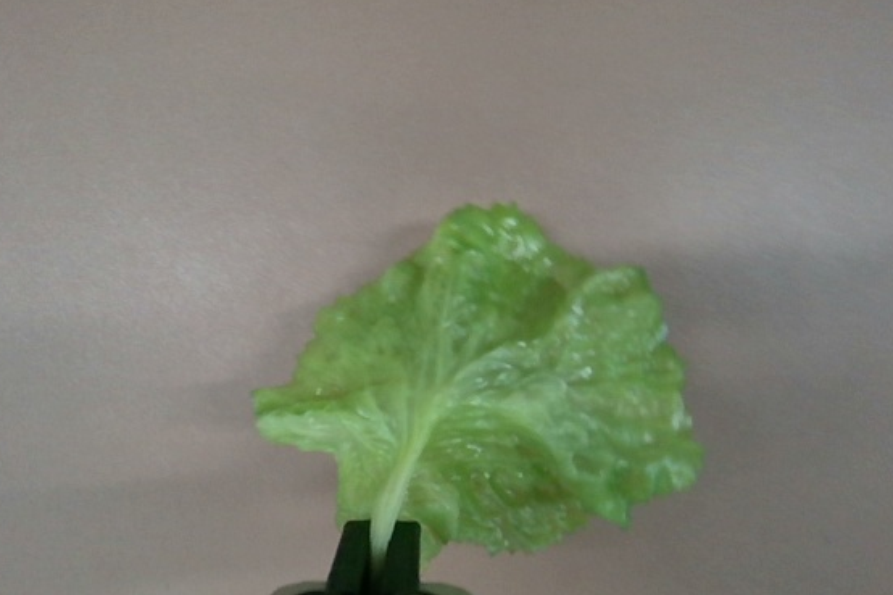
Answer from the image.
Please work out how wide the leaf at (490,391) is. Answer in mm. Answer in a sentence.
In reality, the leaf at (490,391) is 129 millimetres wide.
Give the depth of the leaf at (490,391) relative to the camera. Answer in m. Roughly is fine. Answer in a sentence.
The leaf at (490,391) is at a depth of 0.20 metres.
